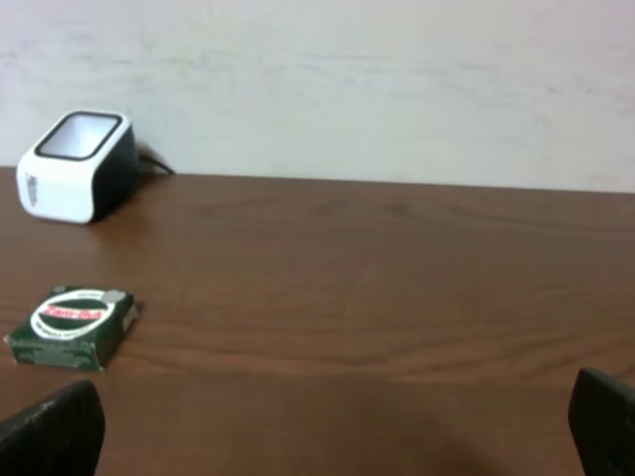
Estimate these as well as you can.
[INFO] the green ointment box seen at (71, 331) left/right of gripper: left
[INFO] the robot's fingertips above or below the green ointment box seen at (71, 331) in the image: below
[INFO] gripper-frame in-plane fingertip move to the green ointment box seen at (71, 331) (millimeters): left by 176, down by 111
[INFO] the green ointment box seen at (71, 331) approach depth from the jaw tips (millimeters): 190
